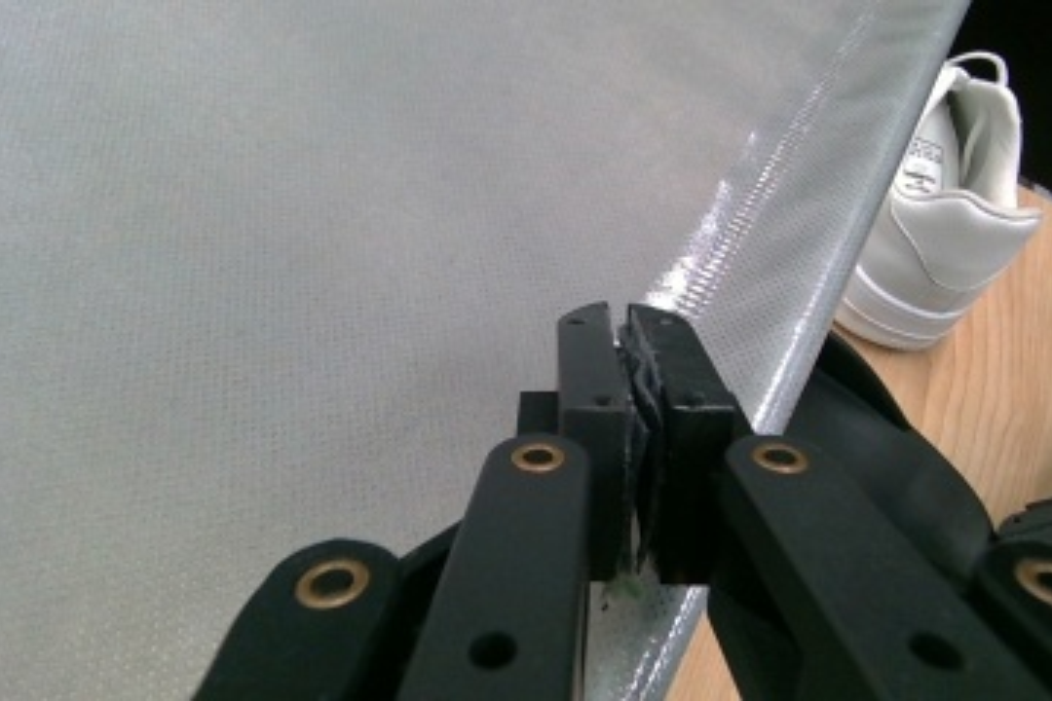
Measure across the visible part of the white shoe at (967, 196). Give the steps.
Real size ≈ 14.6 cm
Edges: (900, 350), (1012, 96)
Size in the image = √((1012 − 900)² + (350 − 96)²) = 278 px
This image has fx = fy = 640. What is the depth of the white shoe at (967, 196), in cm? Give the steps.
Depth = focal length × real size ÷ size in the image = 640 × 14.6 ÷ 278 = 33.6 cm
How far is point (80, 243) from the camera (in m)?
0.120
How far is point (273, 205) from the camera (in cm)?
13.1
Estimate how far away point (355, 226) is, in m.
0.133
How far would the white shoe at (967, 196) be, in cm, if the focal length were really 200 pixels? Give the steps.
Depth = focal length × real size ÷ size in the image = 200 × 14.6 ÷ 278 = 10.5 cm
